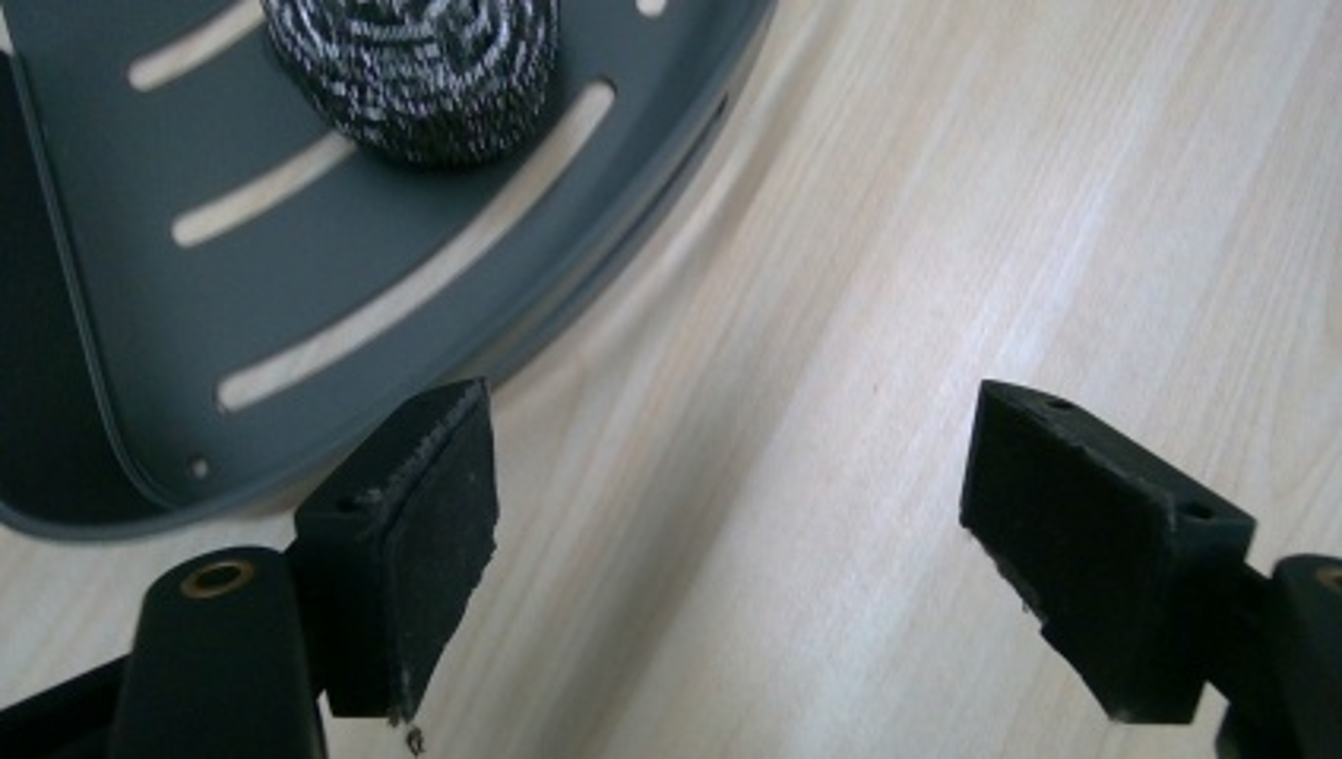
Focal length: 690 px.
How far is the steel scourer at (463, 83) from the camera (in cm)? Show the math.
Physical size ≈ 5.0 cm
Endpoints: (299, 83), (552, 83)
Size in pixels = 552 - 299 = 253 px
Distance = focal length × physical size / size in pixels = 690 × 5.0 / 253 = 13.6 cm
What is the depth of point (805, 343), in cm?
16.6
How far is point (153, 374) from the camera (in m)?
0.156
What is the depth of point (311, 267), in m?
0.162
